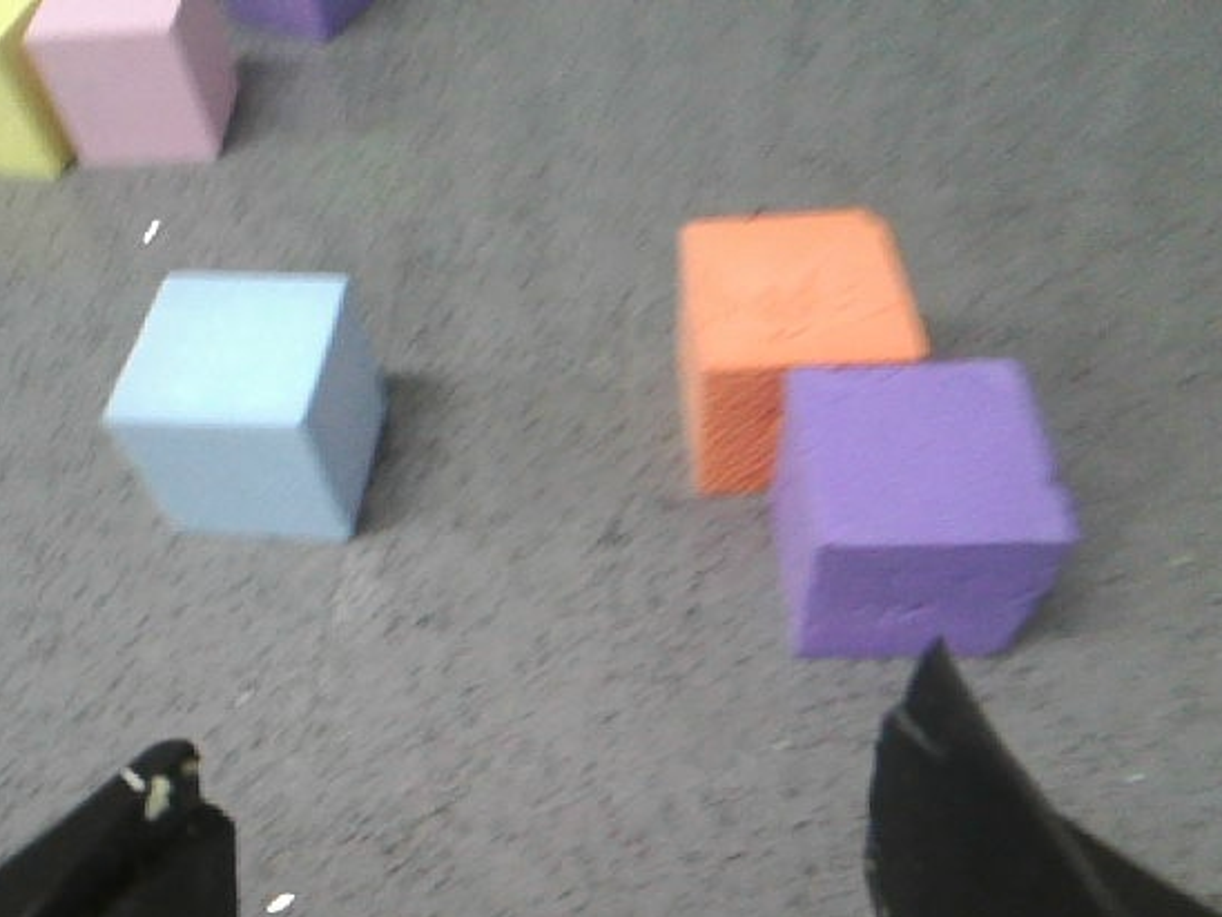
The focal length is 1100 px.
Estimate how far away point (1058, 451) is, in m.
0.347
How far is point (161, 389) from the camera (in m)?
0.314
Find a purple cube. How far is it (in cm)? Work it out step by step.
Pixel: (924, 523)
Edges: (774, 518), (1068, 502)
Size in the image = √((1068 - 774)² + (518 - 502)²) = 294 px
True size ≈ 7.7 cm
Distance from the camera = focal length · true size / size in the image = 1100 · 7.7 / 294 = 28.8 cm
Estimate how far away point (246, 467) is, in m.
0.322
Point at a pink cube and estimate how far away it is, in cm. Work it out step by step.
Pixel: (137, 72)
Edges: (45, 83), (237, 83)
Size in the image = 237 - 45 = 192 px
True size ≈ 8.2 cm
Distance from the camera = focal length · true size / size in the image = 1100 · 8.2 / 192 = 47.0 cm
